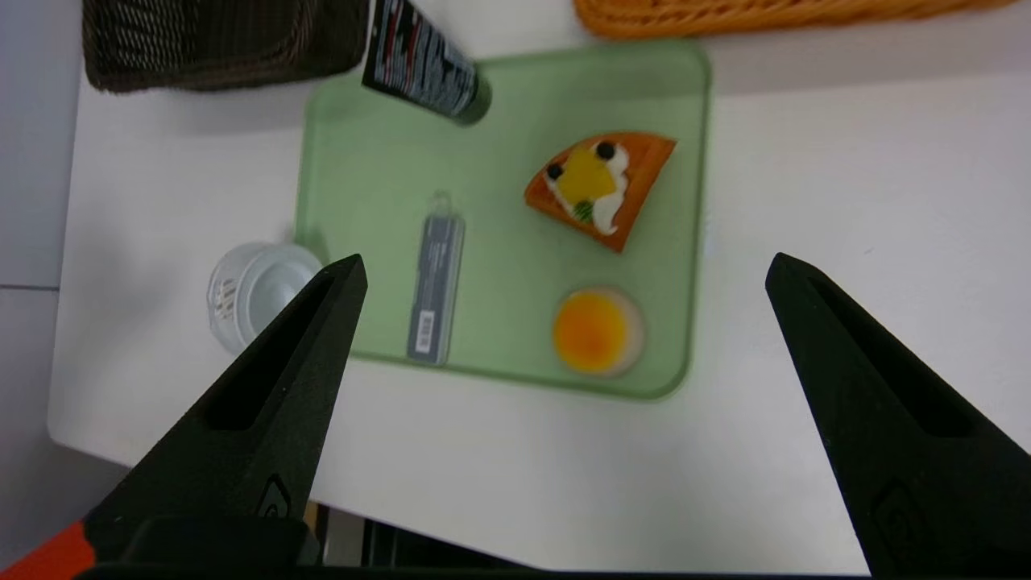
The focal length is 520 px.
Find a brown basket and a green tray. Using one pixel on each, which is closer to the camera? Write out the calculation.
Brown basket: at (202, 45), depth ≈ 58.8 cm
Green tray: at (388, 154), depth ≈ 48.6 cm
Compare the depths: 48.6 < 58.8
Answer: green tray
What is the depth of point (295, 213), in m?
0.53
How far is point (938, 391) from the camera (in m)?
0.08
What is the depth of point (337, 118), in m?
0.51
